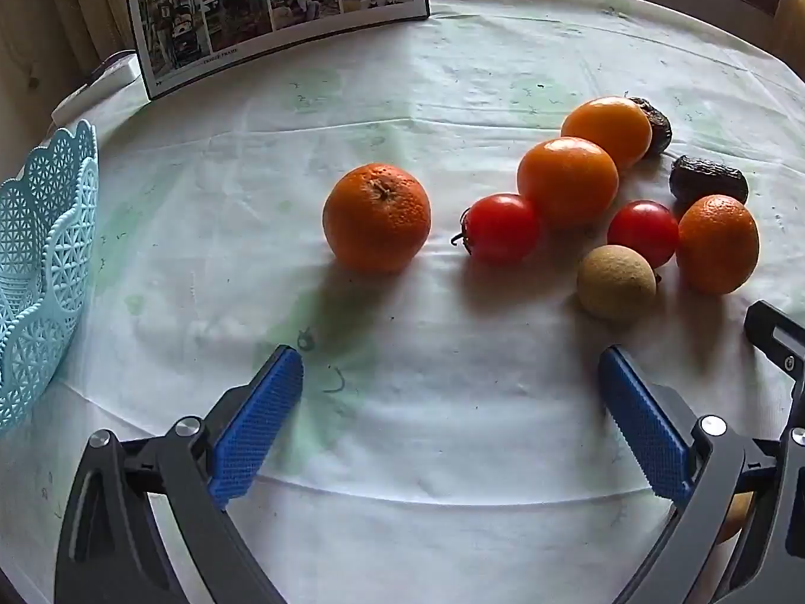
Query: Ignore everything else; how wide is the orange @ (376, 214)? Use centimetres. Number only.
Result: 3.7
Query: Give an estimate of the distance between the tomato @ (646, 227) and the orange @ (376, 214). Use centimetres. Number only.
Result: 9.5
